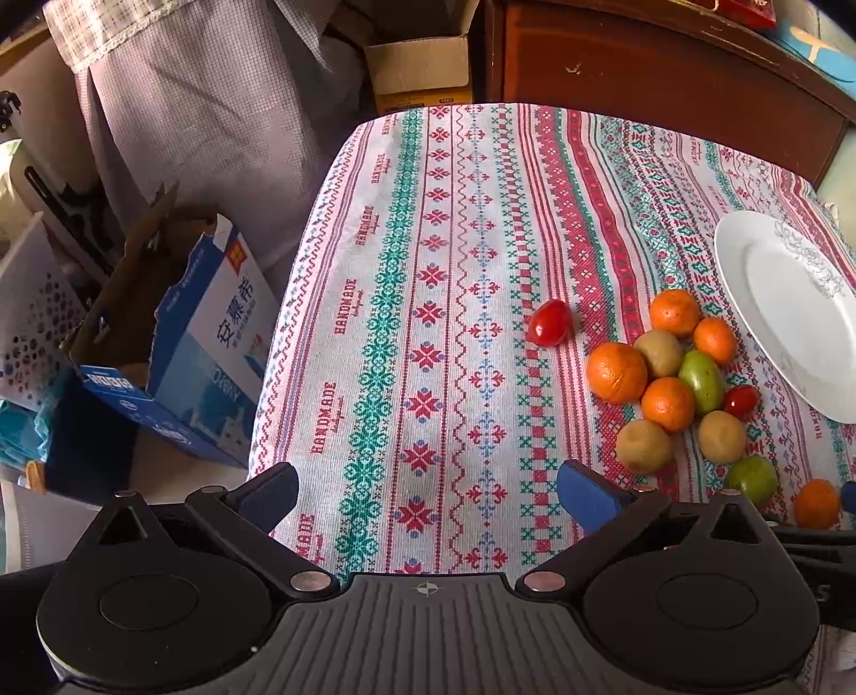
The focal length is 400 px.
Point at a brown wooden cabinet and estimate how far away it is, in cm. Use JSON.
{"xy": [642, 64], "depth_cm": 25.2}
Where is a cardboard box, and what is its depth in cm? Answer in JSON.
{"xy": [423, 64], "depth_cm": 38.4}
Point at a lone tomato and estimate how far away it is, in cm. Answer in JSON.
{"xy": [550, 322], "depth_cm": 20.5}
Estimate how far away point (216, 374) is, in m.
0.424
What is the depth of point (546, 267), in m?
0.240
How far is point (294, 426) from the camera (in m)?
0.196
